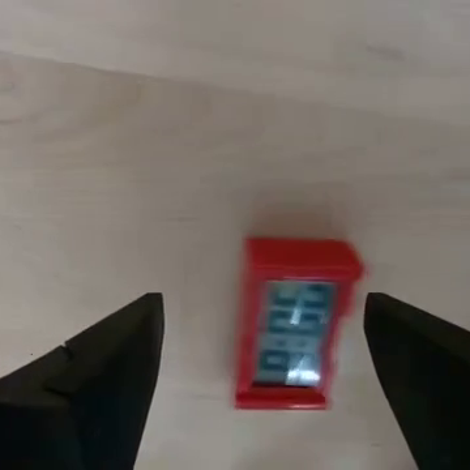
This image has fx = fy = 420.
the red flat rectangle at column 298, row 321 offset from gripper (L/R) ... 1.4 centimetres to the right
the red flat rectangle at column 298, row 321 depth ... 13.4 centimetres
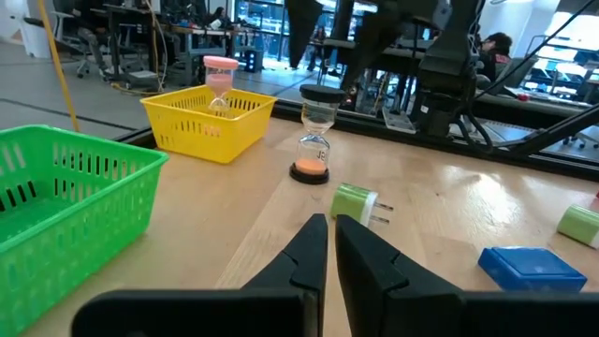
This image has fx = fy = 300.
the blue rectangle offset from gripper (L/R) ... 15.3 centimetres to the right
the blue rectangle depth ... 21.5 centimetres
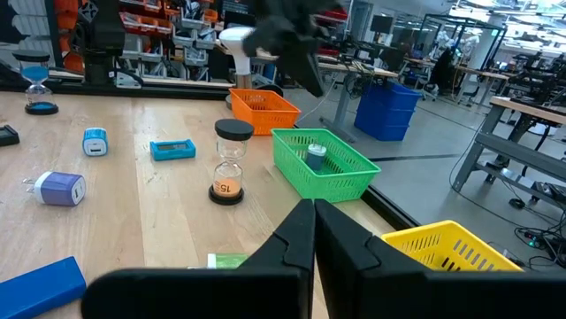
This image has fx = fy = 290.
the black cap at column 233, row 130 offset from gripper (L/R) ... 6.9 centimetres to the left
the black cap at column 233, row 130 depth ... 33.3 centimetres
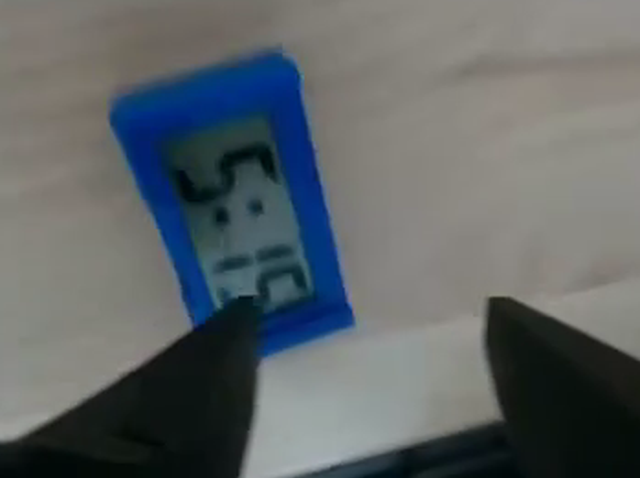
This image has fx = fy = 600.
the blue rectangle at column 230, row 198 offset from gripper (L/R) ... 2.6 centimetres to the left
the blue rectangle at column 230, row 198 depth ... 11.0 centimetres
